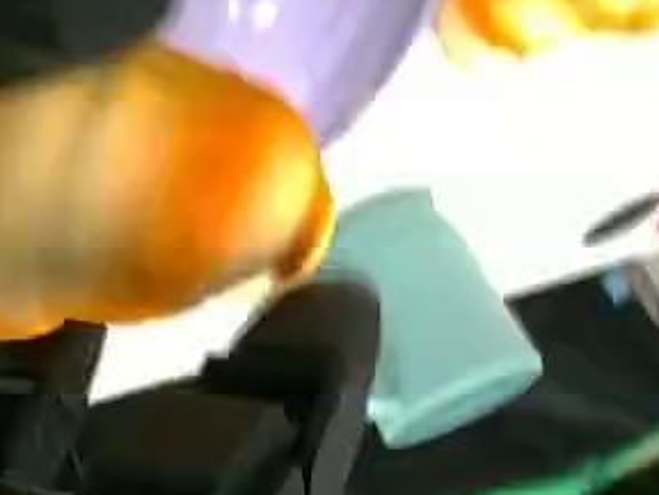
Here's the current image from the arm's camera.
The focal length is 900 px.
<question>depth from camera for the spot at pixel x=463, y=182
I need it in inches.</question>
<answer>around 17.5 in</answer>
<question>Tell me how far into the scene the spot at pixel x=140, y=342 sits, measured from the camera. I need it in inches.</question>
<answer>around 17.0 in</answer>
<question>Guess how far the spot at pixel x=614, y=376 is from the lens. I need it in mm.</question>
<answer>around 943 mm</answer>
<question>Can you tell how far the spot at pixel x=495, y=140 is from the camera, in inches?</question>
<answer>around 16.6 in</answer>
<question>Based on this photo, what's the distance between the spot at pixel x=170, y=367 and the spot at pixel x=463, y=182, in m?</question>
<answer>around 0.181 m</answer>
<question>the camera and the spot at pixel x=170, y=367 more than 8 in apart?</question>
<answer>yes</answer>
